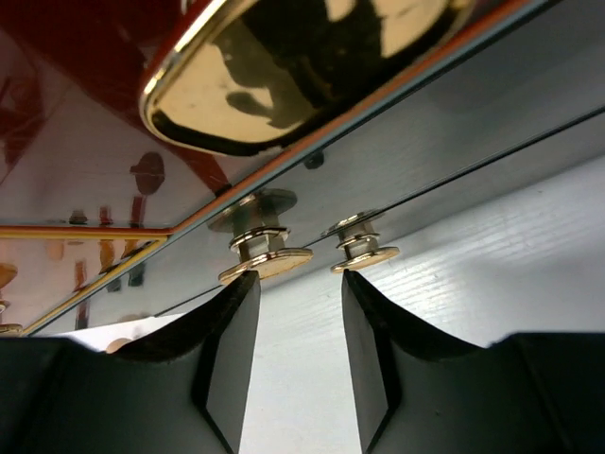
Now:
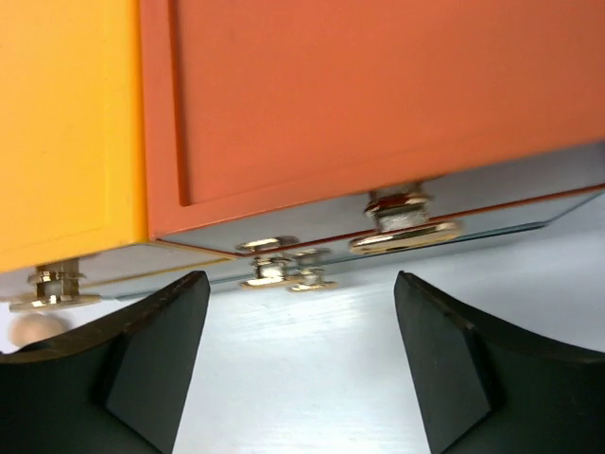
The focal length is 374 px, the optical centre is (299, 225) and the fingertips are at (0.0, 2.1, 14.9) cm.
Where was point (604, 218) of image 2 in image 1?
out of view
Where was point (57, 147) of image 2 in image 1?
out of view
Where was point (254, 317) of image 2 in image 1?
[314, 312]
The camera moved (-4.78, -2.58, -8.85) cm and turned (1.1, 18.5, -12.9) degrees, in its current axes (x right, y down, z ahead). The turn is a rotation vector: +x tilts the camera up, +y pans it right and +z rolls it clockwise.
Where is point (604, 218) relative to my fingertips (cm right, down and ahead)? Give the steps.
In image 1: out of view, so can't triangulate
Estimated depth ≈ 27.7 cm
Right of the camera ≈ 23.0 cm
Down from the camera ≈ -0.6 cm
From the fingertips = (right, down, depth) - fingertips = (23.0, -0.6, 27.7) - (0.0, 2.1, 14.9) = (23.0, -2.7, 12.8) cm
Would closing now pinch that exact spot? no
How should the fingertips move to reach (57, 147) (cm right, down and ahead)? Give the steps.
In image 1: out of view, so can't triangulate
Estimated depth ≈ 14.4 cm
Right of the camera ≈ -9.5 cm
Down from the camera ≈ -3.1 cm
From the fingertips = (right, down, depth) - fingertips = (-9.5, -3.1, 14.4) - (0.0, 2.1, 14.9) = (-9.5, -5.2, -0.5) cm
Would closing now pinch that exact spot? no
